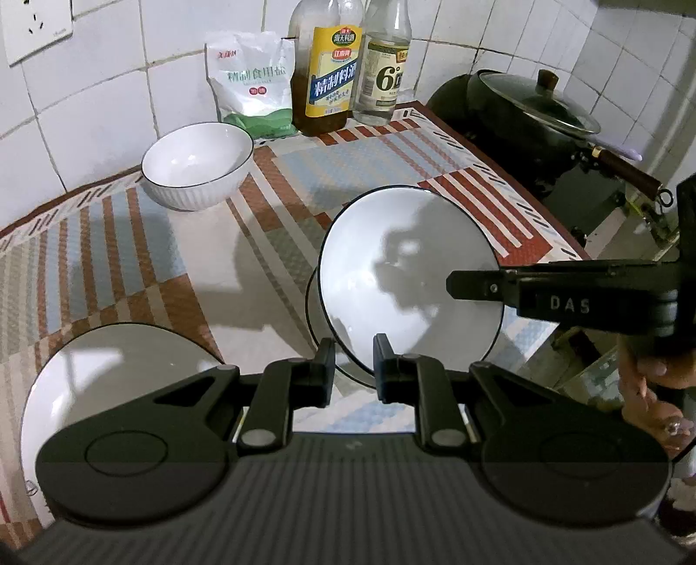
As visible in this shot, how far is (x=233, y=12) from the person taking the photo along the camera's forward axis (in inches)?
10.88

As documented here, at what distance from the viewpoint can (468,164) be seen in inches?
17.90

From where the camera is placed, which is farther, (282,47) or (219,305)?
(282,47)

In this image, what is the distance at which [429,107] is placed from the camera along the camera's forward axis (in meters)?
0.587

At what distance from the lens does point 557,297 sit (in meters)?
0.124

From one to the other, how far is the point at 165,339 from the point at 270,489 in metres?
0.175

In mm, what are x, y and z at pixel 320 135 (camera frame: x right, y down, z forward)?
(-42, -186, 431)

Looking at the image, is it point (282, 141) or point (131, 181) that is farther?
point (282, 141)

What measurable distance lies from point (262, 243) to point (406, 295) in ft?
0.509

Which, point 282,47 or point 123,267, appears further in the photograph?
point 282,47

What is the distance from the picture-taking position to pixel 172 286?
0.260 metres

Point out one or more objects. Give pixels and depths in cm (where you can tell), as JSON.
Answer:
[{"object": "white plate", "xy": [108, 370], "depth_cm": 17.6}, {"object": "ribbed white bowl", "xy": [195, 165], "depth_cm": 33.1}, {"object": "salt bag", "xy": [252, 78], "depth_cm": 34.5}, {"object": "glass lid", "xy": [530, 108]}]

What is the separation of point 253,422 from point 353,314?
134mm

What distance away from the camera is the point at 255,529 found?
0.118 ft

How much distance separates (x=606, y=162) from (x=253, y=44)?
1.770ft

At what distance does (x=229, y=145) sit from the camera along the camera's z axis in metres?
0.330

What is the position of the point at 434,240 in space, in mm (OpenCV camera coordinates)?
(57, -18, 216)

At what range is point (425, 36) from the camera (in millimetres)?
451
